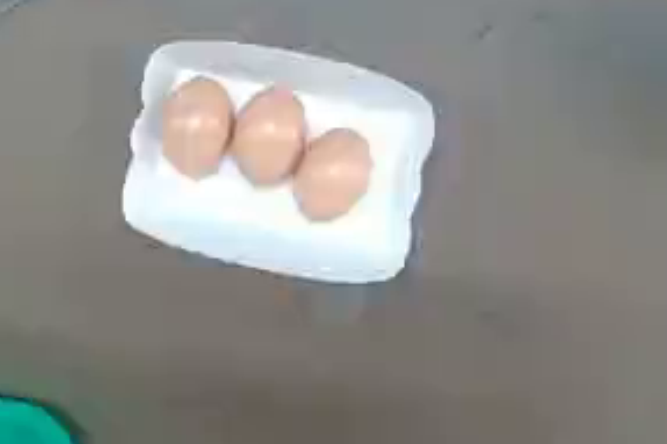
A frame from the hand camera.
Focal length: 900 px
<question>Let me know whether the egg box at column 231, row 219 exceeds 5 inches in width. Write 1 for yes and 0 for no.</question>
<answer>1</answer>
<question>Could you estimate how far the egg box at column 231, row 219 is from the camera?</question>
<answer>I'd estimate 54.1 centimeters.</answer>
